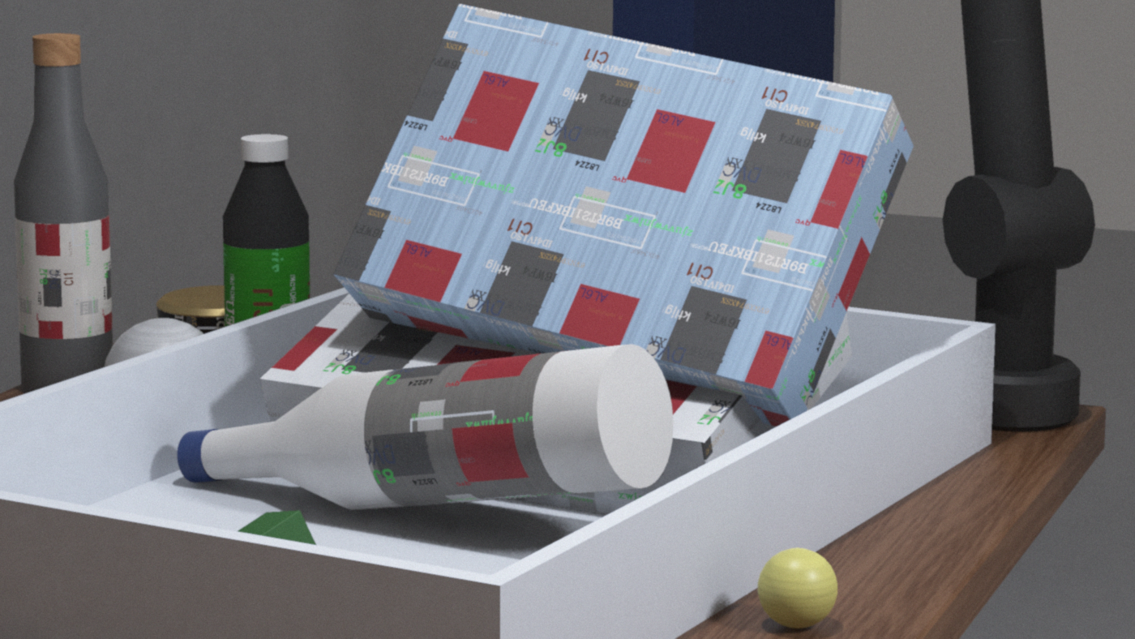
### Give me the width of the bottle at (x=460, y=432), please.
Close to 7 cm.

### Width of the ball at (x=797, y=588) please.
My estimate is 4 cm.

### How far away does the ball at (x=797, y=588) sit from the point where this was shot?
I'd estimate 151 cm.

### what depth is the box at (x=629, y=206) at
About 175 cm.

